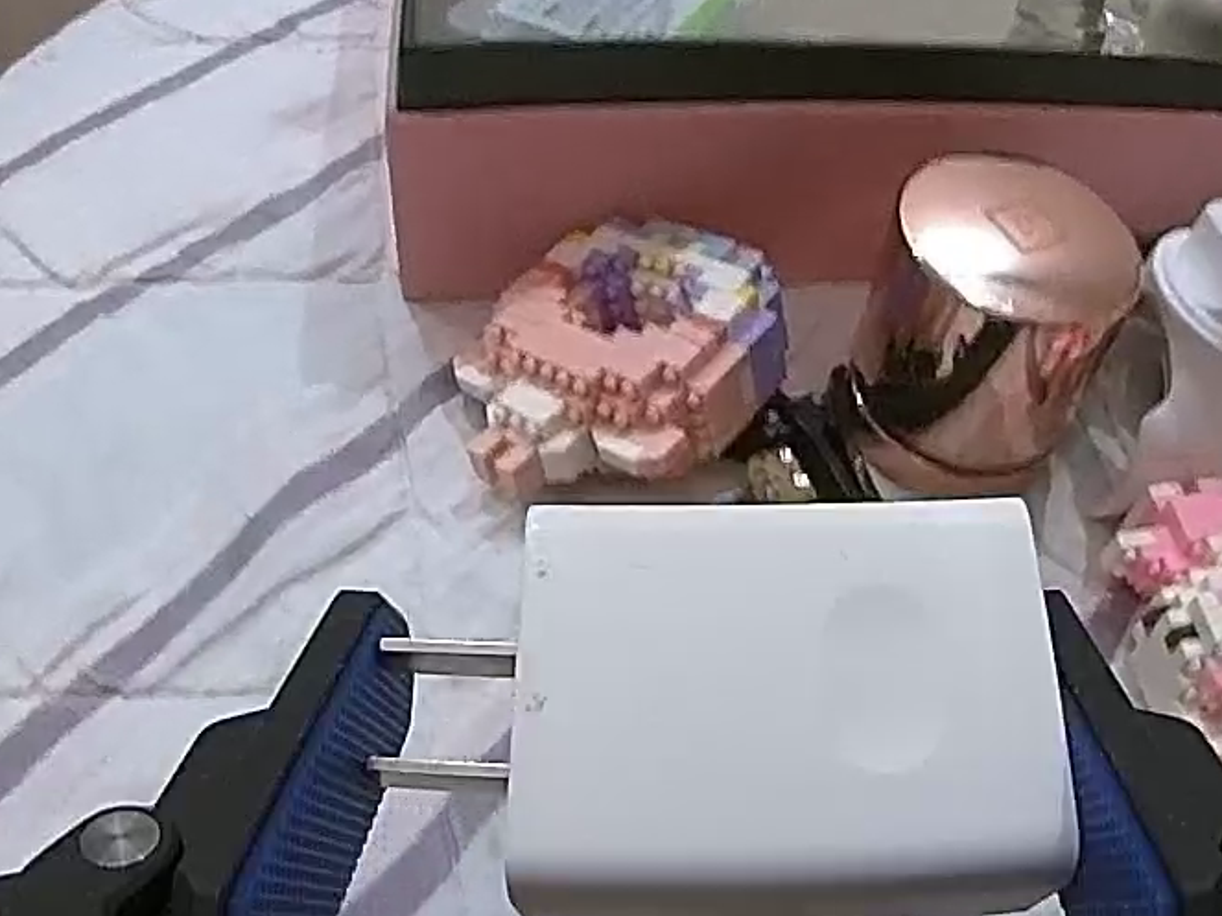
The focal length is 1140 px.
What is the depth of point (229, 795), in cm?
8.1
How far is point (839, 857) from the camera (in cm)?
8.5
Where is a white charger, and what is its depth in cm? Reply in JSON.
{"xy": [784, 710], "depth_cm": 9.4}
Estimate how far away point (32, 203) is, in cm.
23.6
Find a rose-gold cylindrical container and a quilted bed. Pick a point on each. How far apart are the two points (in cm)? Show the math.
Rose-gold cylindrical container: at (996, 314), depth ≈ 18.2 cm
Quilted bed: at (74, 434), depth ≈ 19.2 cm
Offset in the image plane ≈ 16.8 cm
Depth offset = 19.2 - 18.2 = 1.0 cm
Total distance = sqrt(offset in the image plane^2 + depth offset^2) = sqrt(16.8^2 + 1.0^2) = 16.8 cm
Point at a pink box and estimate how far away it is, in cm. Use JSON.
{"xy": [657, 168], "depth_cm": 21.8}
